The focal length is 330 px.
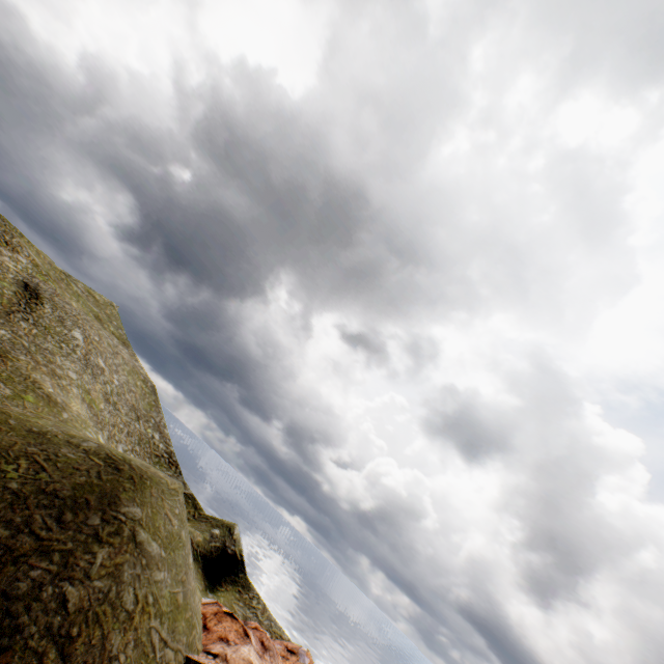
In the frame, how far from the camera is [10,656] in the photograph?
12.0 metres

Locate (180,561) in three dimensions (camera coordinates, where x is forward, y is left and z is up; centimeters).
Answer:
(2072, 949, -1434)

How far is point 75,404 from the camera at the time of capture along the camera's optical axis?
104 feet

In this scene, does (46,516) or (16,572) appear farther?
(46,516)

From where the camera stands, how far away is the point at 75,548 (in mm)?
15797

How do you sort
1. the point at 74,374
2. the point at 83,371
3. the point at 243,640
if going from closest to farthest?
1. the point at 243,640
2. the point at 74,374
3. the point at 83,371

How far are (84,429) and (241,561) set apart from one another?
23.0 meters

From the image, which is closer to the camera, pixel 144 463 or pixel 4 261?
pixel 144 463

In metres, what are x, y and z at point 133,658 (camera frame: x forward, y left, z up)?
(15.23, 9.11, -14.96)

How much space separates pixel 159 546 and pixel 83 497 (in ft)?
17.0

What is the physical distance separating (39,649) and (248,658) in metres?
13.3

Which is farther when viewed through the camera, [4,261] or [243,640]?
[4,261]

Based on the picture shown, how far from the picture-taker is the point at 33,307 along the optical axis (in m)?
37.7

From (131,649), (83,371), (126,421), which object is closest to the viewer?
(131,649)

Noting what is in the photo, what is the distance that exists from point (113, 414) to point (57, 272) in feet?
98.8

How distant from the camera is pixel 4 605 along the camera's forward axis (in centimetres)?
1275

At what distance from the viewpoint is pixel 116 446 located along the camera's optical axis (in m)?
39.4

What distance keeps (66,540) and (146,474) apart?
633 cm

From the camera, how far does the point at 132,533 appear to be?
59.6 ft

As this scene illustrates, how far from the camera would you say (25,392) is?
25688 mm

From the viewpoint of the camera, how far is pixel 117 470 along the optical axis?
20703mm

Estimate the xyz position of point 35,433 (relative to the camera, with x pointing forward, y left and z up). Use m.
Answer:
(20.98, 18.72, -6.39)

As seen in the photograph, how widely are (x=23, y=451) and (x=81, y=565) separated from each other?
308 inches
